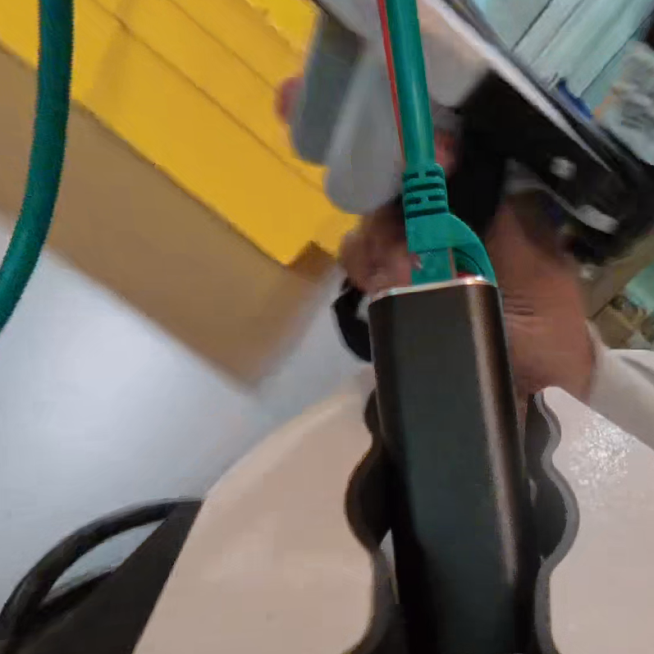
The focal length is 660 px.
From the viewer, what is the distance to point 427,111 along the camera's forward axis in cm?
12.7

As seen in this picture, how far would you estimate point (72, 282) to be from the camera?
287 millimetres

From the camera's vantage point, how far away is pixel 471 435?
3.78 inches

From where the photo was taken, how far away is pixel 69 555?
0.580 ft

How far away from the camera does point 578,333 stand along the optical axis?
0.254m

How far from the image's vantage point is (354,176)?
203 mm
